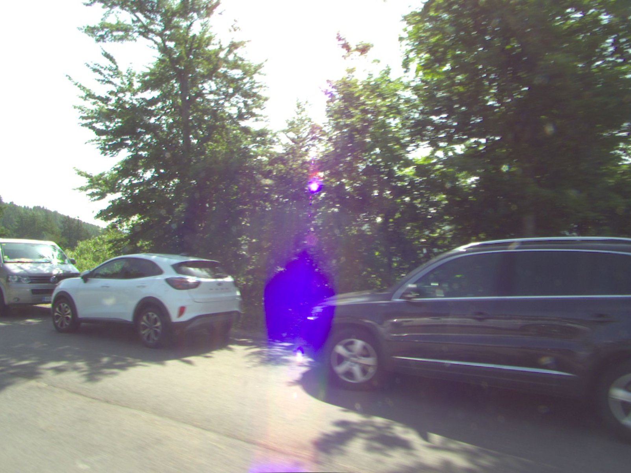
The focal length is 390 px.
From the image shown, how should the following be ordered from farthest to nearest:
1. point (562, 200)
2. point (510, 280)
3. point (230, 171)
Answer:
point (230, 171), point (562, 200), point (510, 280)

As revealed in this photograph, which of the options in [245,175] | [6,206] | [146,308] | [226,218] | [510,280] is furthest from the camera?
[6,206]

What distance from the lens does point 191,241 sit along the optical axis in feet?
37.7

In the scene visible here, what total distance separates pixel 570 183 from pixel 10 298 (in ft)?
39.6

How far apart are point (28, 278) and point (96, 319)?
3991mm

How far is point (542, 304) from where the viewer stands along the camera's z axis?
3557 mm

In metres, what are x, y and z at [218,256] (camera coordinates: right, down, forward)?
(-2.63, 0.53, 10.40)

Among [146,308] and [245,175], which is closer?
[146,308]

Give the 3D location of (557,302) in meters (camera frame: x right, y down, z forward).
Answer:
(2.14, 0.56, 3.50)

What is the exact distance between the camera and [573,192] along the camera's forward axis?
5934 millimetres

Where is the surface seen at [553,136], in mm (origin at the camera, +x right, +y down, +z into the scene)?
(3904, -1571, 6532)

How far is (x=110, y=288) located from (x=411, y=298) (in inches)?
216

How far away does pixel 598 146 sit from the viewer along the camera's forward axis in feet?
22.2

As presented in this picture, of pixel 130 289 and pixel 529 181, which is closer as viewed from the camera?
pixel 529 181

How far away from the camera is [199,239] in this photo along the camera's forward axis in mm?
11889

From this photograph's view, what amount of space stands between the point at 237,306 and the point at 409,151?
4291 millimetres

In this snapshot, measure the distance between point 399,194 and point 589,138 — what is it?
3.06 m

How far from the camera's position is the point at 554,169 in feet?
23.1

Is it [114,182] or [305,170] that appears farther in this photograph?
[114,182]

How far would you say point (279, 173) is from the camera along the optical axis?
11.1 m

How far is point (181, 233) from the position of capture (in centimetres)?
1204

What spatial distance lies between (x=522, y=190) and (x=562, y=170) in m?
2.19

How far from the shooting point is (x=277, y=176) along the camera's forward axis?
11353mm
